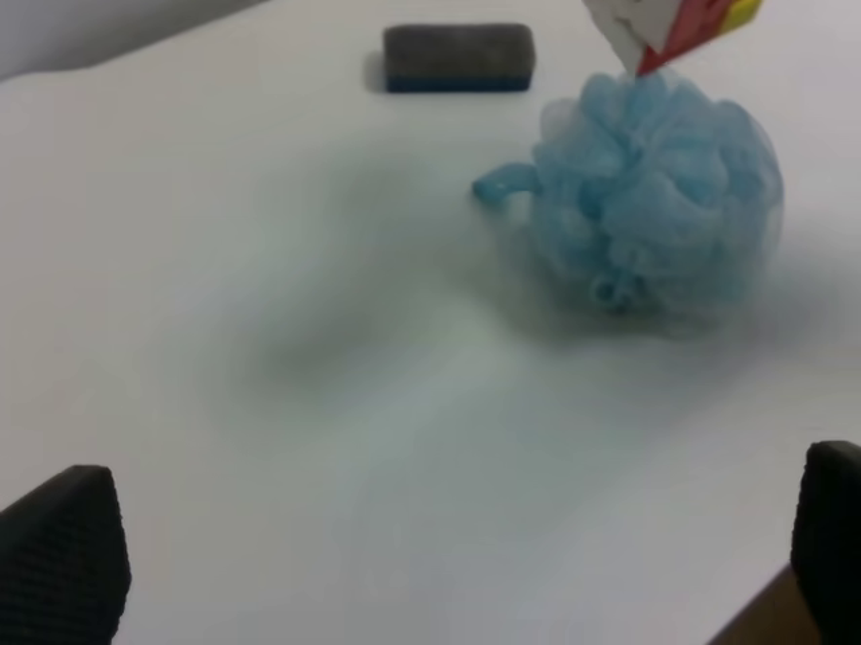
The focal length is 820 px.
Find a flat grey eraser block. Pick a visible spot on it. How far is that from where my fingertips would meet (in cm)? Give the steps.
Where the fingertips would meet: at (459, 514), depth ≈ 12.0 cm
Flat grey eraser block: at (456, 57), depth ≈ 60.6 cm
Forward = object depth - fingertip depth = 60.6 - 12.0 = 48.6 cm
Right of the fingertips ≈ 1.3 cm
Down from the fingertips ≈ -22.5 cm
Total distance = sqrt(forward^2 + right^2 + down^2) = sqrt(48.6^2 + 1.3^2 + (-22.5)^2) = 53.6 cm
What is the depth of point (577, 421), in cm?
44.1
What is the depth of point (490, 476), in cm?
42.1
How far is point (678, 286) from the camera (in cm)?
45.4
